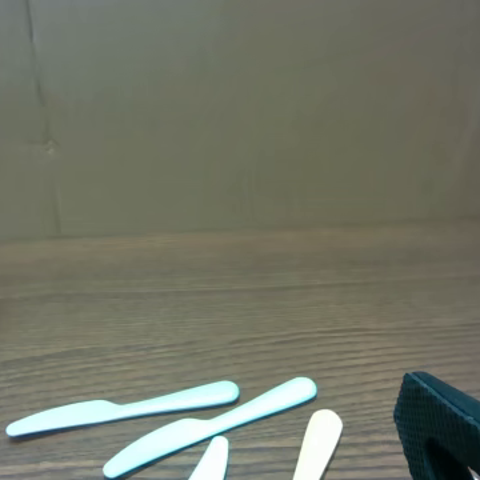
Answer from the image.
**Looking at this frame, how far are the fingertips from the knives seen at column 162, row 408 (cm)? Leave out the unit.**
25.6

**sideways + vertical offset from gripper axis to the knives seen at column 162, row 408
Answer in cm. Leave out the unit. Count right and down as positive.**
[-1.9, 18.6]

